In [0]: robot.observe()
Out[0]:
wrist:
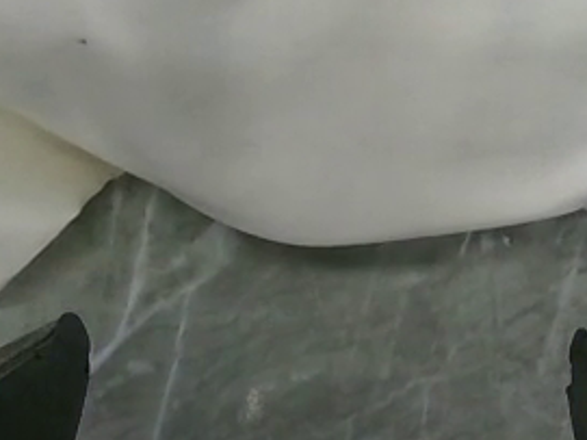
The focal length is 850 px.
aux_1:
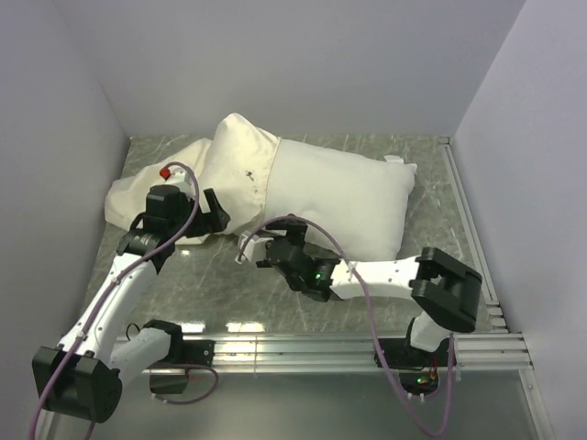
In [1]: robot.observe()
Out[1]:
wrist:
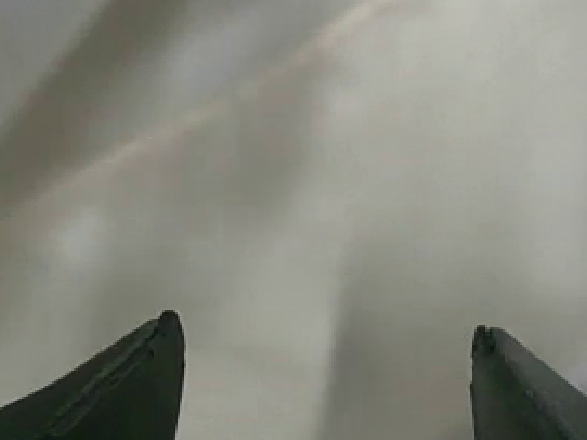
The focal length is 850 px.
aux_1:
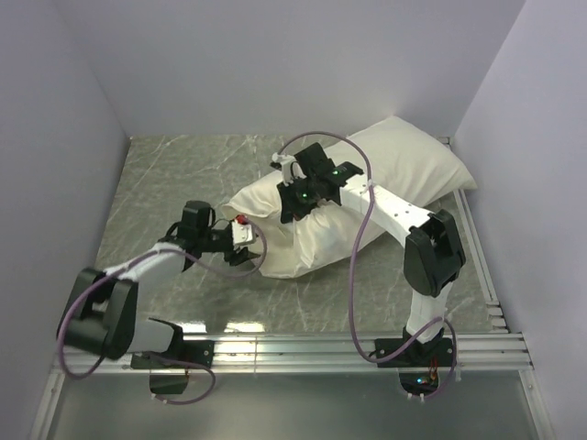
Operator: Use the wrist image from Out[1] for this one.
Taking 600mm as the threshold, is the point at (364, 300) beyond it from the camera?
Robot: no
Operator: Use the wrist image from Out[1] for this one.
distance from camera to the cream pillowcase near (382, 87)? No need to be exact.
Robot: Roughly 245mm from the viewpoint.
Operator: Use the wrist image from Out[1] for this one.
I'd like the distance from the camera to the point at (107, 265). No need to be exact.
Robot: The point at (107, 265) sits about 254mm away.
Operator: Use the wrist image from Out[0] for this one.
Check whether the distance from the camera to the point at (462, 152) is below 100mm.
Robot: no
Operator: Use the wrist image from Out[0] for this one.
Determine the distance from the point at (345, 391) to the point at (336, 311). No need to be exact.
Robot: Straight line: 31mm.
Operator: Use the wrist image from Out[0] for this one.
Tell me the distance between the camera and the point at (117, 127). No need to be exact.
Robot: 234mm.
